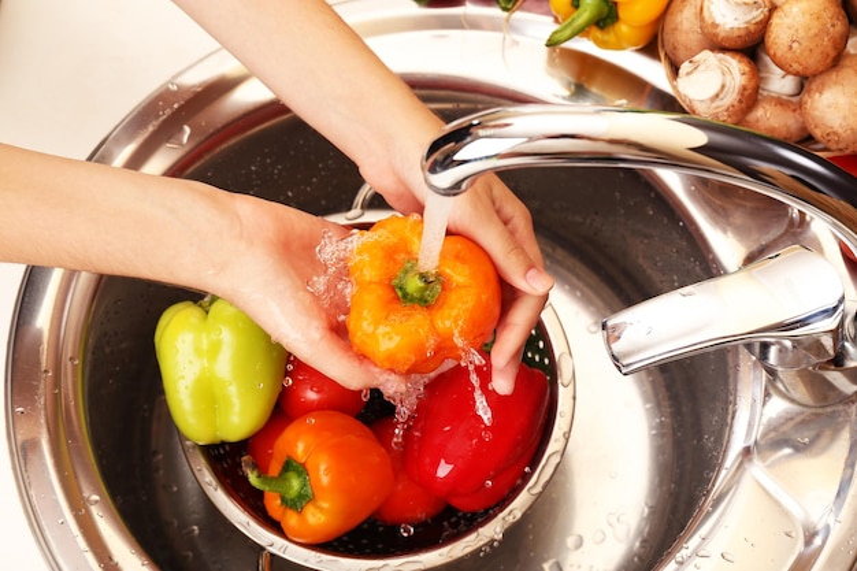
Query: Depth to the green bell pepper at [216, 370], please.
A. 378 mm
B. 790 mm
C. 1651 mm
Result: B
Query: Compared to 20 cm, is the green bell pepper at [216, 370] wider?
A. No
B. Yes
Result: A
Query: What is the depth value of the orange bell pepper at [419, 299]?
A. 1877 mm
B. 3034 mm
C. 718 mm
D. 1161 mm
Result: C
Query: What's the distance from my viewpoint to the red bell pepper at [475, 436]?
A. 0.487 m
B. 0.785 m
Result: B
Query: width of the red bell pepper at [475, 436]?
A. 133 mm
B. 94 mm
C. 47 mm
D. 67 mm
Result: B
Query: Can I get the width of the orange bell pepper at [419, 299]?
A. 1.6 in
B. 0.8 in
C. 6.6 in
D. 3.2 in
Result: D
